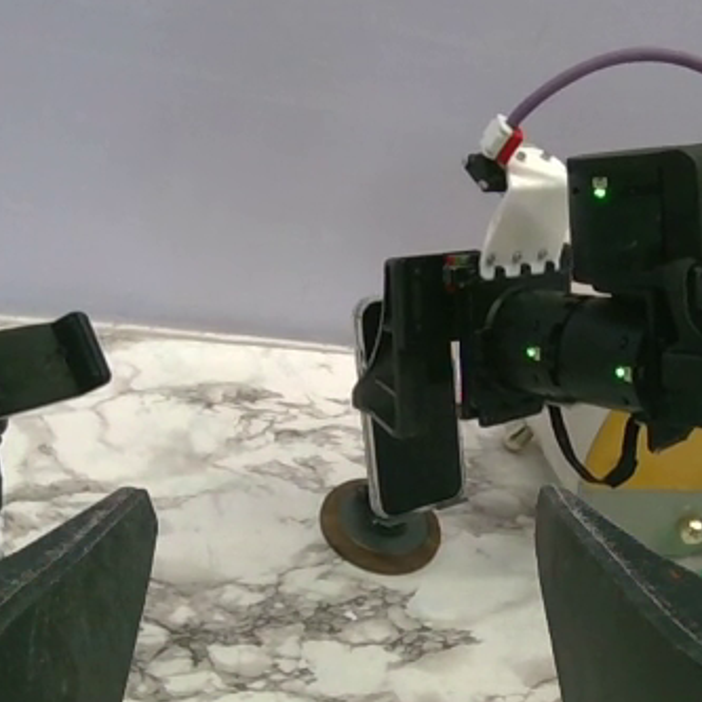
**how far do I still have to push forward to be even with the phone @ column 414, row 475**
around 245 millimeters

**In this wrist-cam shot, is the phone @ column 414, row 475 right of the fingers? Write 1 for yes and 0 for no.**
1

